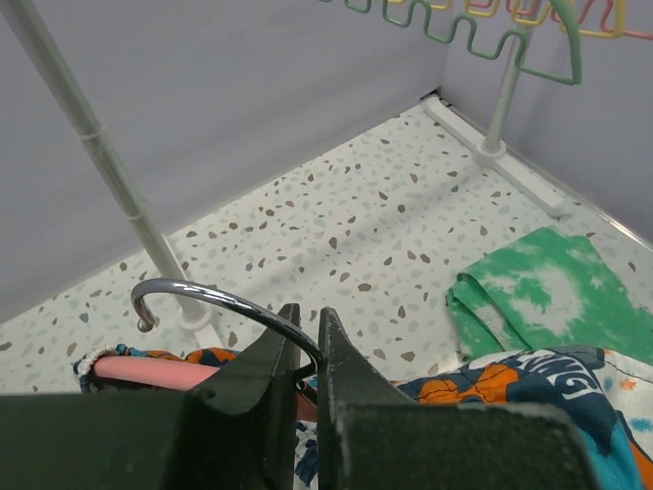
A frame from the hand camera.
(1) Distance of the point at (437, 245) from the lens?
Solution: About 26.3 in.
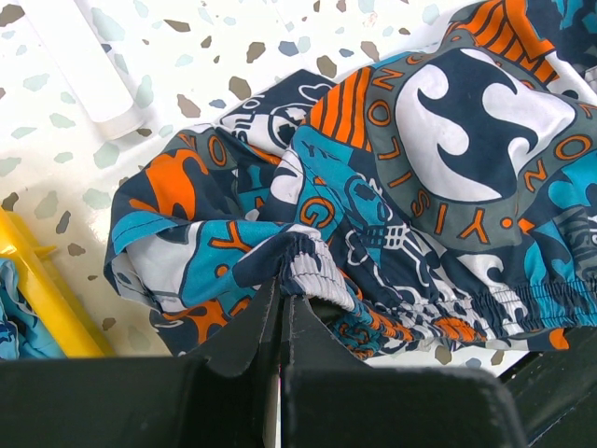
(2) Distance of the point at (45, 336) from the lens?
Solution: About 7.6 in.
